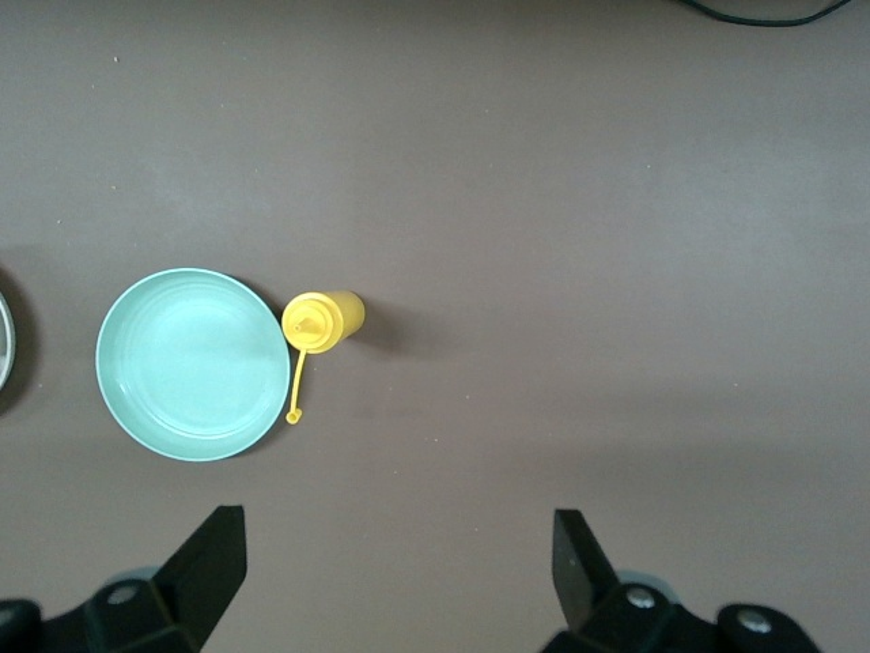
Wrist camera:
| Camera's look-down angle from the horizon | 84° |
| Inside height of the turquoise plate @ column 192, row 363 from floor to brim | 1.9 cm |
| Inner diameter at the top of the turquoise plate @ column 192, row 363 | 18.7 cm |
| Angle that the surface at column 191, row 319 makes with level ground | 1° |
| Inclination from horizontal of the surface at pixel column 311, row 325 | 7° |
